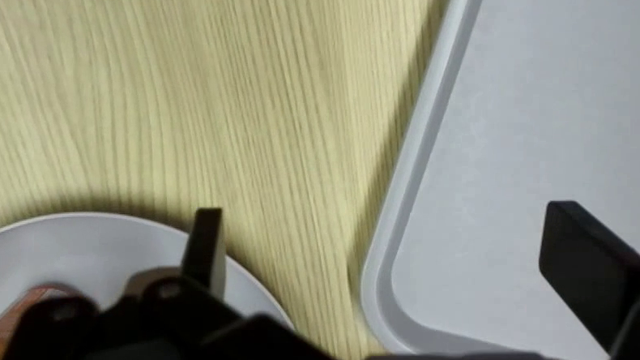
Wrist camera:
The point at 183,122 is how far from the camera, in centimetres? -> approx. 33.0 centimetres
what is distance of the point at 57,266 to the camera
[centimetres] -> approx. 34.8 centimetres
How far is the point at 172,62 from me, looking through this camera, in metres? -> approx. 0.320 metres
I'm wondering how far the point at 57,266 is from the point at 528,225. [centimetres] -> approx. 28.1 centimetres
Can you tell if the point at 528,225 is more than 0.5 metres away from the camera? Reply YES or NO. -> NO
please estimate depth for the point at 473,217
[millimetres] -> approx. 354 millimetres
